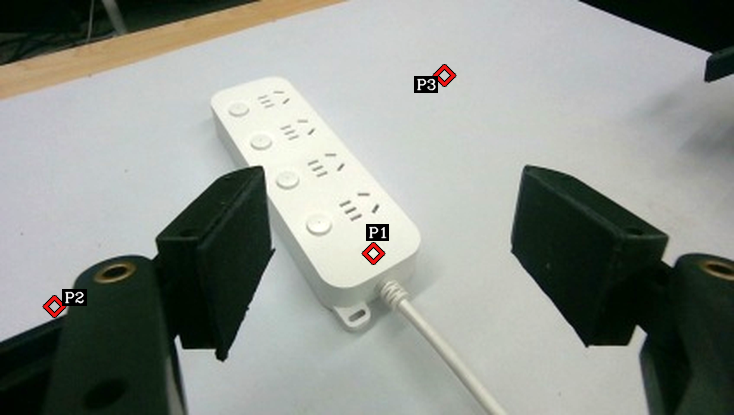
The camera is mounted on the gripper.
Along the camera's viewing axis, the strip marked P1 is 21.7 cm out.
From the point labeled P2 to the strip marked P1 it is 18.8 cm.
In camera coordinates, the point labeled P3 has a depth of 39.8 cm.
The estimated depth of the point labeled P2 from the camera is 21.7 cm.
